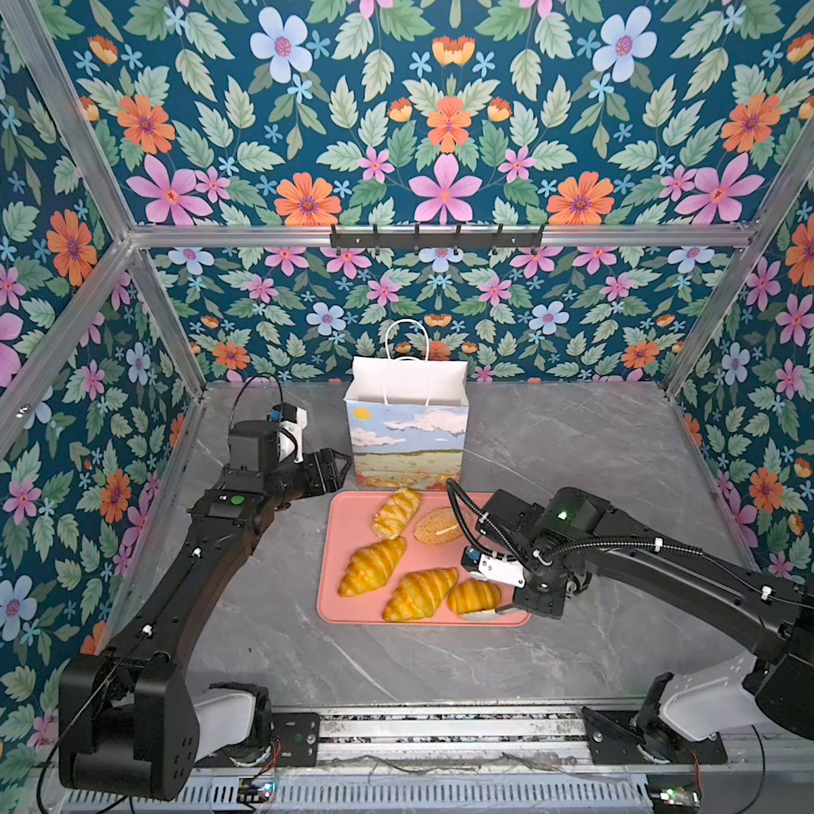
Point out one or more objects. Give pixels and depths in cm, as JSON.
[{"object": "painted landscape paper bag", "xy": [408, 416], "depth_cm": 85.5}, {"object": "aluminium base rail", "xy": [763, 774], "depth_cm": 70.3}, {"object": "croissant", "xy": [419, 594], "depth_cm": 85.5}, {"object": "croissant", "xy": [370, 567], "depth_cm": 88.5}, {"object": "small croissant top", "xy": [401, 504], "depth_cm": 97.2}]
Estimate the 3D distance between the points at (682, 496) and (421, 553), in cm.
56.4
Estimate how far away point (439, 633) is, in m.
0.867
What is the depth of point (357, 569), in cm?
89.3
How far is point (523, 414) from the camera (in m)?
1.182
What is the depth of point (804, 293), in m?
0.848
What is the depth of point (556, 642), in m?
0.854
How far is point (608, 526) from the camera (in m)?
0.526
